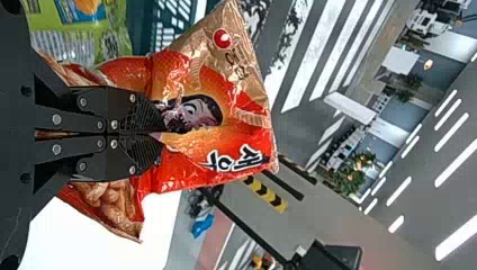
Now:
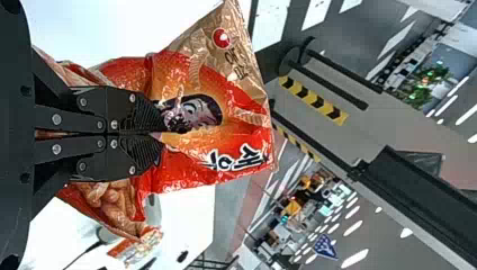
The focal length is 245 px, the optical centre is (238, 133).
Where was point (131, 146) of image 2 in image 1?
on the gripper
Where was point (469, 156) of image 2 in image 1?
[389, 245]
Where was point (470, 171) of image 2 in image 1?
[391, 259]
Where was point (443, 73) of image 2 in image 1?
[372, 158]
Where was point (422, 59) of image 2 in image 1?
[355, 145]
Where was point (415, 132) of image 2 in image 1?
[345, 220]
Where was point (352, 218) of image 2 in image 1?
out of view
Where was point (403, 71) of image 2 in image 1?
[340, 155]
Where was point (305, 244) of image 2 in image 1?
out of view
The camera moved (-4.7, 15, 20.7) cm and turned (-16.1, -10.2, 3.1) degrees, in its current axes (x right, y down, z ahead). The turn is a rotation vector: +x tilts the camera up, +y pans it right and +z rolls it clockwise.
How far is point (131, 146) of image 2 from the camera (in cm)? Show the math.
In image 1: it moves with the camera, so can't triangulate
Estimated depth ~ 18.0 cm
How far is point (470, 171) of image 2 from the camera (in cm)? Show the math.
In image 1: (391, 259)
Lens distortion: small
With the camera's turn undone = (391, 259) rotated by (16.1, 10.2, -3.1) degrees = (445, 182)
Parallax in x = 445 - 470 = -25 px
Pixels from centre = 445 - 238 = 207 px
Depth = (focal length * move right - pixels from centre * move ahead) / parallax = (245 * (-4.7) - 207 * 20.7) / (-25) = (-1151.5 - 4284.9) / (-25) = -5436.4 / (-25) = 217.5 cm
